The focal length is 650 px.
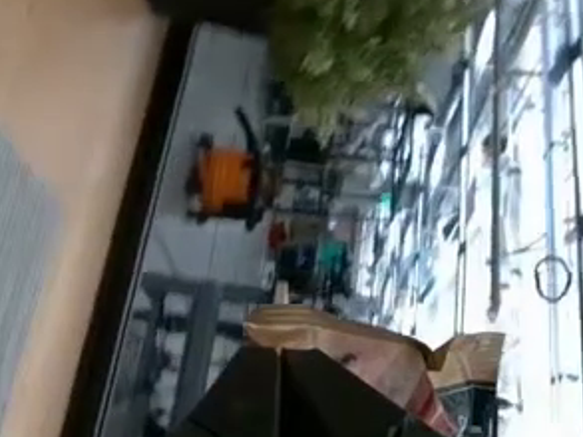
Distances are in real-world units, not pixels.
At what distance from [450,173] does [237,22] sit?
451.2 cm

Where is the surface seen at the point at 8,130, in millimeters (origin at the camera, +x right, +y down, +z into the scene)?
(-119, -37, 261)

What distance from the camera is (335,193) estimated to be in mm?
4948

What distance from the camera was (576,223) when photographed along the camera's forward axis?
13.078 ft

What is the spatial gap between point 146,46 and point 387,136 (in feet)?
15.304

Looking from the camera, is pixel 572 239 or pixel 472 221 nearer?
pixel 572 239

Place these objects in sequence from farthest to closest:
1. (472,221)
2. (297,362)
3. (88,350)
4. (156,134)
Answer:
1. (472,221)
2. (156,134)
3. (88,350)
4. (297,362)

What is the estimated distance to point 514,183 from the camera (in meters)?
4.448

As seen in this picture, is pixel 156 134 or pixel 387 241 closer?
pixel 156 134

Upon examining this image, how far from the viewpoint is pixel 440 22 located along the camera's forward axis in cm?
39.5

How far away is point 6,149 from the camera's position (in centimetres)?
26.1

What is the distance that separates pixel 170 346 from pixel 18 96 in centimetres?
268.4

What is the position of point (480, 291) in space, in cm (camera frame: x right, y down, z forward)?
(122.2, 48.4, 438.1)

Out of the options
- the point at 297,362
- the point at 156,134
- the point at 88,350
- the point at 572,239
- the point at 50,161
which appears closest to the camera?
the point at 297,362

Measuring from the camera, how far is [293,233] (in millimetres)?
4894

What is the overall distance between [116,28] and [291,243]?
451.7 cm

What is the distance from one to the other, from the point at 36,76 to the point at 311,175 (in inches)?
186.23

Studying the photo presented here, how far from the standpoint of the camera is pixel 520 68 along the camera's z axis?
474.0 cm

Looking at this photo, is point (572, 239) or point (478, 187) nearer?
point (572, 239)

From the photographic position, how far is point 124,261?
1.321 feet

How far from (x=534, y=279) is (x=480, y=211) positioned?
0.640 metres

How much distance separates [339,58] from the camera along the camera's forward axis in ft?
1.260

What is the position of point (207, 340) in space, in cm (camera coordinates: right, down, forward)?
(-35.4, 51.3, 265.5)
